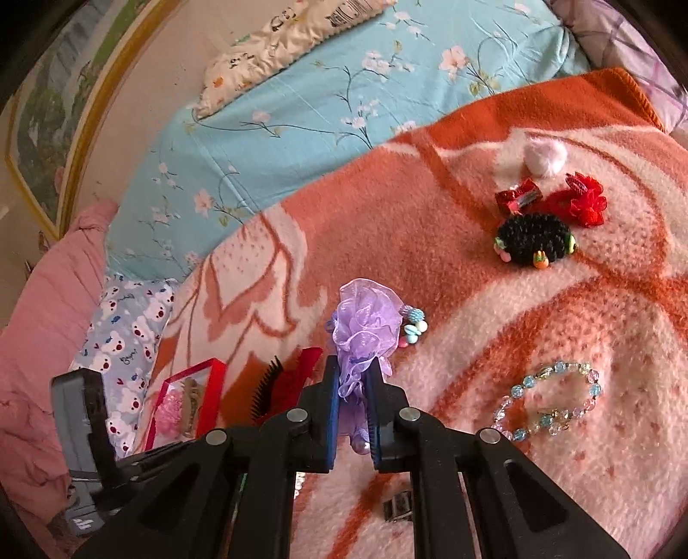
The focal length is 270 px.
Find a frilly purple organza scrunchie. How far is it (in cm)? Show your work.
Position in the image: (366, 321)
Edge pixels: (343, 435), (374, 281)
Size in the image = √((374 − 343)² + (435 − 281)²) = 157 px
Physical size ≈ 7.5 cm
Depth = focal length × physical size / size in the image = 270 × 7.5 / 157 = 12.9 cm
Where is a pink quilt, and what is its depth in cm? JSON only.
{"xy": [409, 218], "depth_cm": 30.7}
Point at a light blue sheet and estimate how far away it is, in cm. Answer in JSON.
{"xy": [392, 74], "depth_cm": 34.2}
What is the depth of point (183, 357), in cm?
50.7
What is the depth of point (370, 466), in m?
0.167
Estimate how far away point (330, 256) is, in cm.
38.1
